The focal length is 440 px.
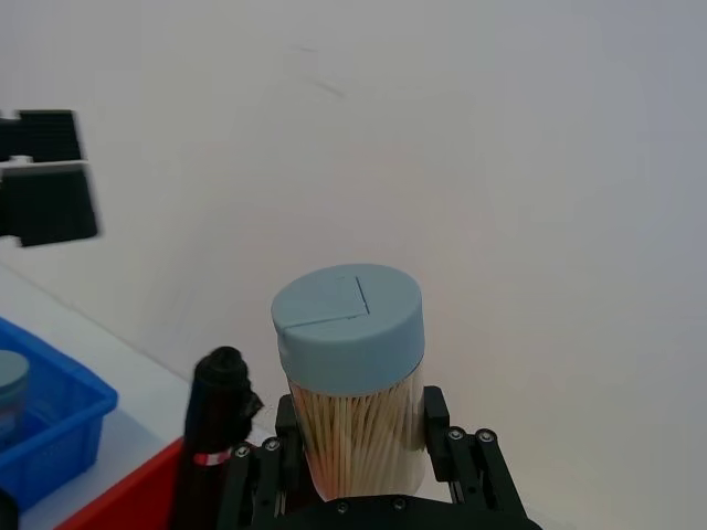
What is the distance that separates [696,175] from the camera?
0.268 metres

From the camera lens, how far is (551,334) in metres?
0.324

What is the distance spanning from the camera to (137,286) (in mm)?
502

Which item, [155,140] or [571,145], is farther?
[155,140]

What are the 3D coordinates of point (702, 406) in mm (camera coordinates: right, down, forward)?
(239, 96, 293)

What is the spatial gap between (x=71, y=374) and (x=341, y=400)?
1.125 feet

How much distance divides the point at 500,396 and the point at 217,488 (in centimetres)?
23.0

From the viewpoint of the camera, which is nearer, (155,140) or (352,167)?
(352,167)

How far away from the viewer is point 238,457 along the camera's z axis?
134 millimetres

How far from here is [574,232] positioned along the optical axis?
30.3 centimetres

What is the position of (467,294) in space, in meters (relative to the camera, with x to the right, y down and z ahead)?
(0.093, 0.023, 0.345)

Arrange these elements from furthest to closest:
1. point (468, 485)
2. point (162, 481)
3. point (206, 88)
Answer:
1. point (206, 88)
2. point (162, 481)
3. point (468, 485)

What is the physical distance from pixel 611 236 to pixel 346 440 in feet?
0.832

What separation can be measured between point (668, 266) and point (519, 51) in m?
0.175

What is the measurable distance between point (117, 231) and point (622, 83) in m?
0.498

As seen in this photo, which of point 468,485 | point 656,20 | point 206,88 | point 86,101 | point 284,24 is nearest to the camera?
point 468,485

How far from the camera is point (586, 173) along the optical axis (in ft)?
0.960

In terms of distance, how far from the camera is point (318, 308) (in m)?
0.126

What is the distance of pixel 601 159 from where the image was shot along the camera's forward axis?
28.7 centimetres

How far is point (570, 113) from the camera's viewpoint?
289mm

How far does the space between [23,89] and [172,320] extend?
13.00 inches

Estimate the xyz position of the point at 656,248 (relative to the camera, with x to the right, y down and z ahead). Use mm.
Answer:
(202, -11, 284)
